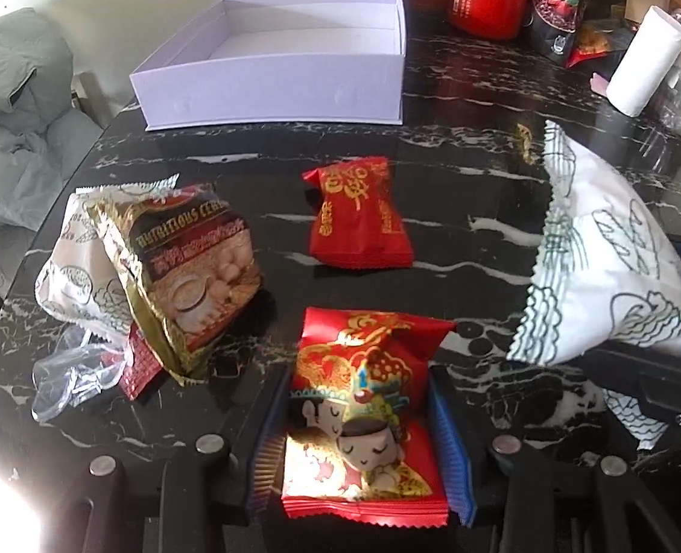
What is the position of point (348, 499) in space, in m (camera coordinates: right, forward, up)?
(0.001, 0.089, -0.061)

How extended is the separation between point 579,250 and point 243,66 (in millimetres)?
249

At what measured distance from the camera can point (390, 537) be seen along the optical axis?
0.12m

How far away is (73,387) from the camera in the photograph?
0.14 metres

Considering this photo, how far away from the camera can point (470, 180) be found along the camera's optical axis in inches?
9.08

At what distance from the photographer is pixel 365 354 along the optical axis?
10.4cm

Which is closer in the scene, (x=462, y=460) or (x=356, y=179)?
(x=462, y=460)

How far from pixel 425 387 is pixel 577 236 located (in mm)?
63

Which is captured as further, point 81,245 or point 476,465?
point 81,245

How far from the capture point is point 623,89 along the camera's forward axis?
0.921 feet

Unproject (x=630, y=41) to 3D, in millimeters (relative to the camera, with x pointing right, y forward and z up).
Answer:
(352, 278, 292)

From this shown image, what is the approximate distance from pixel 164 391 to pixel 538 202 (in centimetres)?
25.0

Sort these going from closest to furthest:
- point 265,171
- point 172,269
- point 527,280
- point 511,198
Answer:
point 172,269, point 527,280, point 511,198, point 265,171

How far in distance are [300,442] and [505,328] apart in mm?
120

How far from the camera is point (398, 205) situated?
219 mm

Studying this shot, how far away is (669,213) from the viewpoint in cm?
21.3

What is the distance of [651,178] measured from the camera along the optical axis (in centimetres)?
23.5

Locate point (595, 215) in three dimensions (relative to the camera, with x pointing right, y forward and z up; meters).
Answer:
(0.071, 0.085, 0.017)

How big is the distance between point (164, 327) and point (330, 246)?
0.298ft

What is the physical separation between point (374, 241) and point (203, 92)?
18.9 cm

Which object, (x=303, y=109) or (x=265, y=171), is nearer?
(x=265, y=171)

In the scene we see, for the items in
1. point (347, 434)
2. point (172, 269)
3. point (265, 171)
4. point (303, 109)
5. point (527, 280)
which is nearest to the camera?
point (347, 434)

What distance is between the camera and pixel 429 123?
26.7cm
